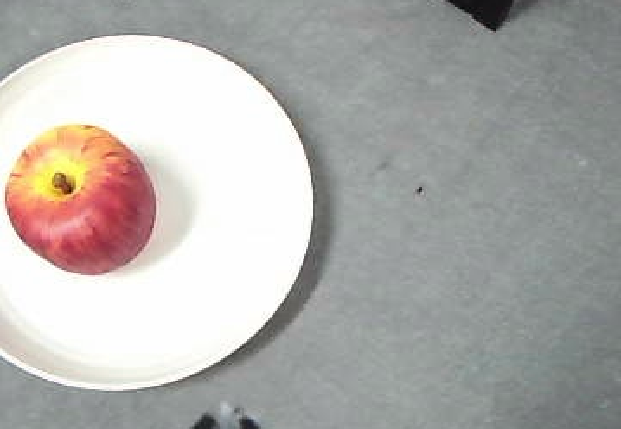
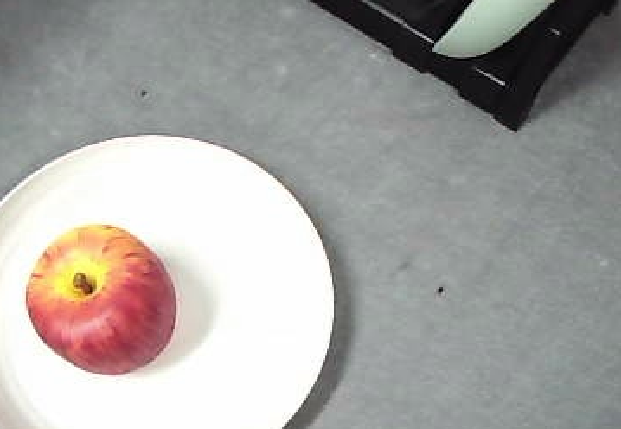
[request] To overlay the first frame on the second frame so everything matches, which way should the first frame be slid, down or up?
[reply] Down
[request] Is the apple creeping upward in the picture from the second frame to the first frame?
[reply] Yes
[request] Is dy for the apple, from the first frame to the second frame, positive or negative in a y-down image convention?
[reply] Positive
